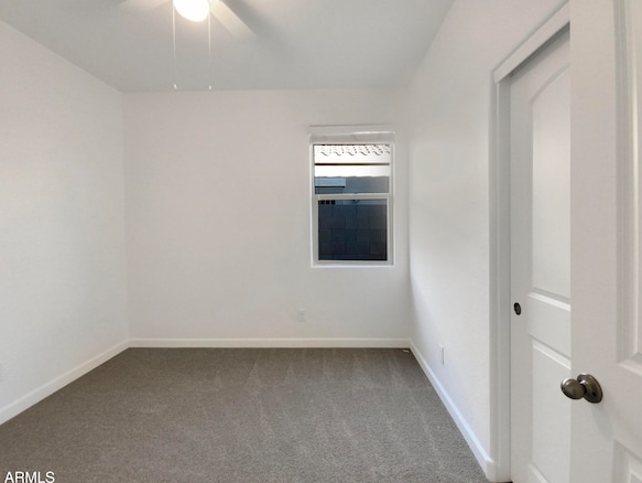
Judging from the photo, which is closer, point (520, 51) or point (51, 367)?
point (520, 51)

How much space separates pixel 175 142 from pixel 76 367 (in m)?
2.27

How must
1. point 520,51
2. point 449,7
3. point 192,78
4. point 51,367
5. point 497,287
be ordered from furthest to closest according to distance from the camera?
point 192,78
point 51,367
point 449,7
point 497,287
point 520,51

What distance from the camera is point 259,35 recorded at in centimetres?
220

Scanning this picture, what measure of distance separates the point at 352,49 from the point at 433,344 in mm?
2425

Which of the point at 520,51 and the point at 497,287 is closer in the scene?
the point at 520,51

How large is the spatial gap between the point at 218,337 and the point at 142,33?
108 inches

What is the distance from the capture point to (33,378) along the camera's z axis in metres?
2.25

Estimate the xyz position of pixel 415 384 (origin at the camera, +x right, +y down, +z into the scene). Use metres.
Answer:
(0.76, 1.14, 2.46)

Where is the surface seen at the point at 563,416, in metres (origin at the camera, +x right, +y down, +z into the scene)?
(0.92, 0.66, 1.17)

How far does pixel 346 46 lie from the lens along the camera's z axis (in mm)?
2348

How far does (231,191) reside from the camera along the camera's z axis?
317 centimetres

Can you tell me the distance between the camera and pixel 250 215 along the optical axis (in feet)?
10.4

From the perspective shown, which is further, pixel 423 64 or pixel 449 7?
pixel 423 64

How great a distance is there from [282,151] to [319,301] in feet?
5.30

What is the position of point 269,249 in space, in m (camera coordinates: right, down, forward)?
(-0.55, 0.08, 3.19)

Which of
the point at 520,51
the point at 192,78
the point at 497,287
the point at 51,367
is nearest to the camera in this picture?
the point at 520,51

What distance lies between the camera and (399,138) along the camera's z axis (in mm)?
3133

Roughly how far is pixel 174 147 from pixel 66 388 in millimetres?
2347

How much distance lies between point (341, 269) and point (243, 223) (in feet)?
3.74

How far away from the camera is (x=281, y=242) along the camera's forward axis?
3.19m

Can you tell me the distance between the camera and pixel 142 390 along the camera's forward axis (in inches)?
94.8

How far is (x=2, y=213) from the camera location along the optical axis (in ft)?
6.69
